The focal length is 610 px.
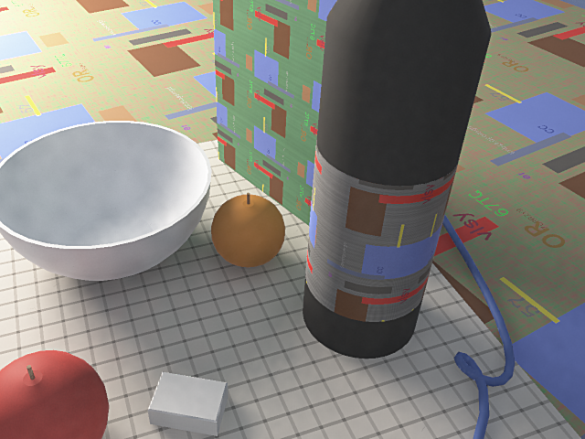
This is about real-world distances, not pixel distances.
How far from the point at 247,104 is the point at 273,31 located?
0.287ft

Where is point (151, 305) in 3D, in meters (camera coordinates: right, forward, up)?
(-0.112, 0.477, -0.068)

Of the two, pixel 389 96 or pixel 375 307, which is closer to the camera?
pixel 389 96

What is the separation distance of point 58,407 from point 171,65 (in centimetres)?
58.0

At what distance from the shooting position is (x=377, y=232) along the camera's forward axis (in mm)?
373

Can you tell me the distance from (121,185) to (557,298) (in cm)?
39.4

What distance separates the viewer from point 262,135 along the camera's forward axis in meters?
0.562

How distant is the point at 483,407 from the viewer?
1.360 feet

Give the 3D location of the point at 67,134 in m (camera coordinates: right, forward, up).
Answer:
(-0.205, 0.544, 0.077)

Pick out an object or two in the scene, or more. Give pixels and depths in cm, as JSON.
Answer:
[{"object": "block", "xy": [188, 403], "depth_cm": 39.0}, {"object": "bowl", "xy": [101, 198], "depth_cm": 56.4}]

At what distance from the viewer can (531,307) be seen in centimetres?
49.8

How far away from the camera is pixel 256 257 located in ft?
1.603

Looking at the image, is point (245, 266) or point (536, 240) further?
point (536, 240)

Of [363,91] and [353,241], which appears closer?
[363,91]

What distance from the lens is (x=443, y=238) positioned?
1.837 feet

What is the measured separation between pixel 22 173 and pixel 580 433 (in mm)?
473

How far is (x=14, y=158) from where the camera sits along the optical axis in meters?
0.507

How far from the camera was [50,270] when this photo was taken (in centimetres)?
45.0
